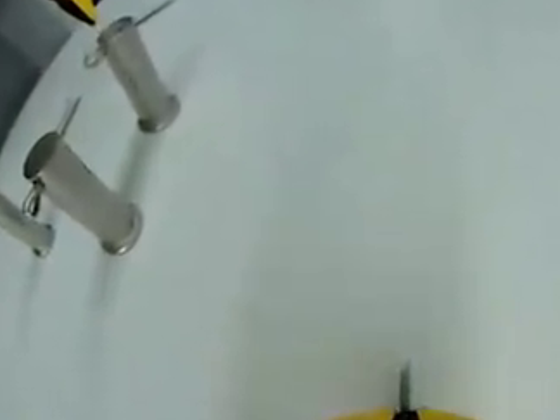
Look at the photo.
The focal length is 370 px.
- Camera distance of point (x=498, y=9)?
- 0.207 meters
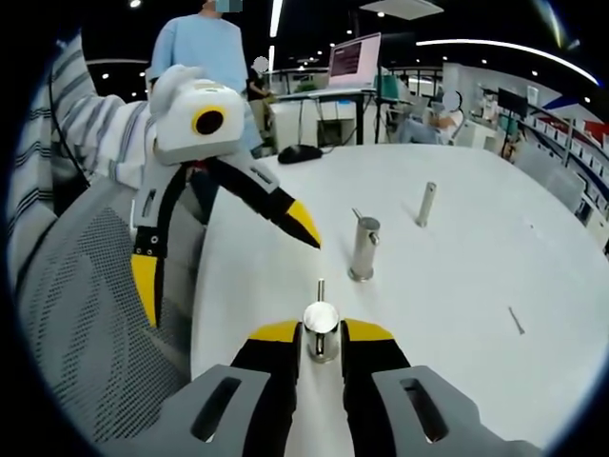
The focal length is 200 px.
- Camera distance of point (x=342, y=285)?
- 0.192 meters
